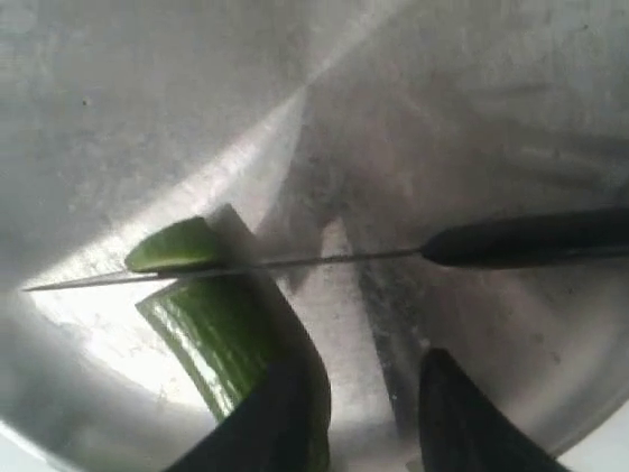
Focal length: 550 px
After the wrist spins the camera 180 degrees about its viewing axis, where does the steel plate at pixel (x=493, y=123) appear, right or left?

Left

Would turning the camera to the right make the steel plate at pixel (x=493, y=123) drift toward the edge of the frame?

No

